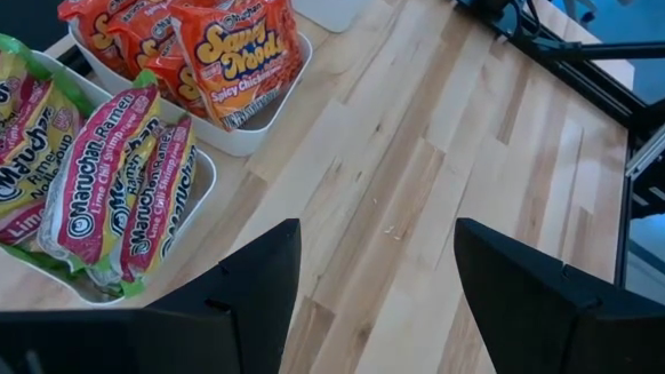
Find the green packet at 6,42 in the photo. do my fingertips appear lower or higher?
In the photo, the fingertips appear lower than the green packet at 6,42.

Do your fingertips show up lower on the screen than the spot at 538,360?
No.

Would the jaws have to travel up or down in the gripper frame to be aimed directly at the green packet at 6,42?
You'd move up.

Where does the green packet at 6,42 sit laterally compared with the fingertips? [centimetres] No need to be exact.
25 centimetres to the left.

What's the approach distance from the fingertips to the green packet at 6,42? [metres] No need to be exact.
0.18 metres more.

